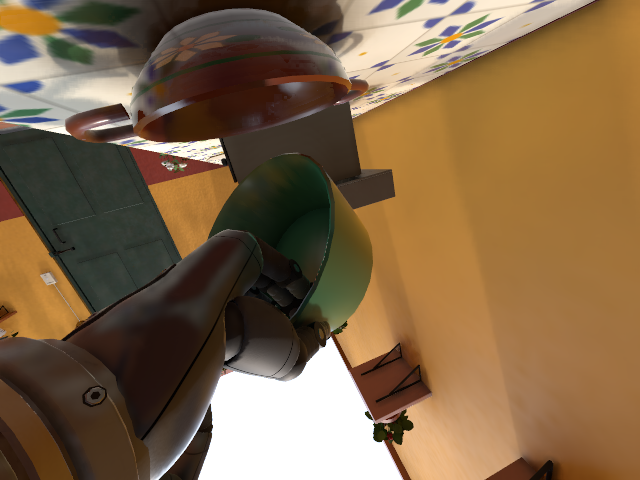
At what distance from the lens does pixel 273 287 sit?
183mm

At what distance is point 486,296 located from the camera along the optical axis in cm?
55.7

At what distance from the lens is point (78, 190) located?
2.286 metres

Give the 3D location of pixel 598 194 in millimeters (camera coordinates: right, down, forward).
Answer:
(369, -60, 321)

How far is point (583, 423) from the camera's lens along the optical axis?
43.5cm

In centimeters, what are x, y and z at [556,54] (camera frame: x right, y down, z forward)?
(31.0, -24.3, 31.8)

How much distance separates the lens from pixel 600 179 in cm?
31.5

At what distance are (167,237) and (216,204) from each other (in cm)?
63.2

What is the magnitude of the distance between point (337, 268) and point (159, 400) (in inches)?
4.42

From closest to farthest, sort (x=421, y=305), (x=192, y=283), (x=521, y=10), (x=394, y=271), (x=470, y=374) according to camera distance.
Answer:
(x=192, y=283) → (x=521, y=10) → (x=470, y=374) → (x=421, y=305) → (x=394, y=271)

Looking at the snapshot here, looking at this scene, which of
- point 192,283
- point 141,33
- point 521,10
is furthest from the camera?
point 521,10

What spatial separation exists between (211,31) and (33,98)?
0.162m

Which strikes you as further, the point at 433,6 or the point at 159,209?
the point at 159,209

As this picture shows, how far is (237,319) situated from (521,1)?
35.0 cm

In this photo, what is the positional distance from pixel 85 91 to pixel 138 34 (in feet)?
0.300

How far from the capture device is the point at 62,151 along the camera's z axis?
7.180ft

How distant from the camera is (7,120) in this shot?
20.0 centimetres

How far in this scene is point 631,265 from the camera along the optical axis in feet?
1.024

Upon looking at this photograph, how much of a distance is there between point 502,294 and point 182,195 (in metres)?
2.768

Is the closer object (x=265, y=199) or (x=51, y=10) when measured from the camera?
(x=51, y=10)

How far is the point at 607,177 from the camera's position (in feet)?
1.010

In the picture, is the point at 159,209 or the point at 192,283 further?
the point at 159,209

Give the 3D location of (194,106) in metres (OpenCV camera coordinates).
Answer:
(-0.111, -0.118, 0.215)
